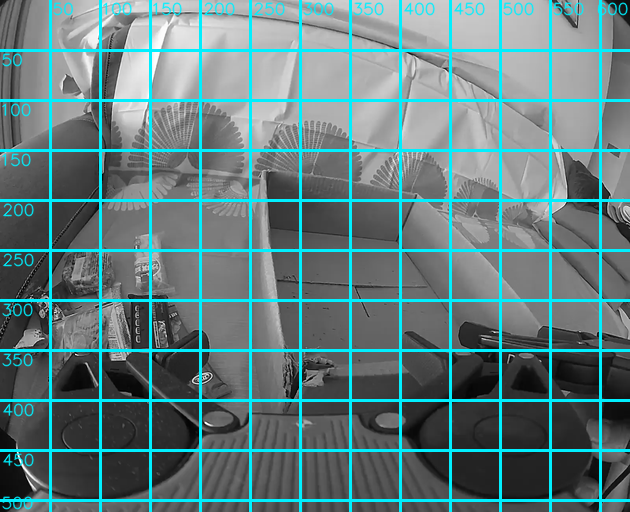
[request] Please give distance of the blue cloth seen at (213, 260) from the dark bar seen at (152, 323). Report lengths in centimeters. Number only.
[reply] 17.0
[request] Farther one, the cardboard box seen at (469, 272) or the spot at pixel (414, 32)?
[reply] spot at pixel (414, 32)
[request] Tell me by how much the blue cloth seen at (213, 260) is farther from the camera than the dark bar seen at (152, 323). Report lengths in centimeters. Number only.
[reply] 15.3
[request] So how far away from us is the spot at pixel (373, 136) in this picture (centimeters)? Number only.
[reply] 68.3
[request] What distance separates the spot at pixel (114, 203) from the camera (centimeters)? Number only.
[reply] 48.4
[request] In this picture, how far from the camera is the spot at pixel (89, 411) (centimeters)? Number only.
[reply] 5.0
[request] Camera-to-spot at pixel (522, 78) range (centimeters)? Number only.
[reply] 78.3
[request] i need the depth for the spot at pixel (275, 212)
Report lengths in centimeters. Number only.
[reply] 47.1
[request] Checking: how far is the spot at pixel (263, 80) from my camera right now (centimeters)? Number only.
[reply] 56.1
